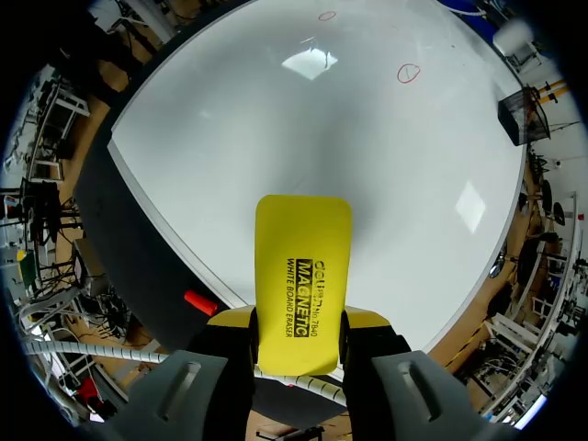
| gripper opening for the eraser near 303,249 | 4 cm |
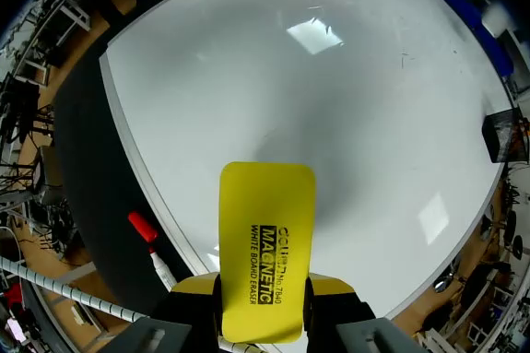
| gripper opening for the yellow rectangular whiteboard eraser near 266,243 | 4 cm |
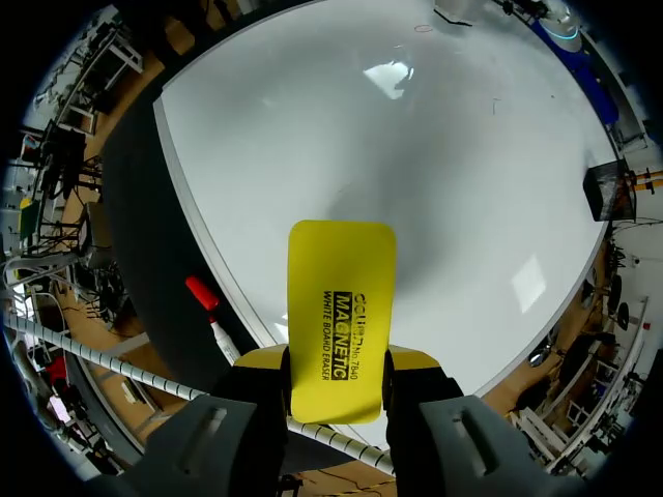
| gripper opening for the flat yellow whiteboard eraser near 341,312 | 5 cm |
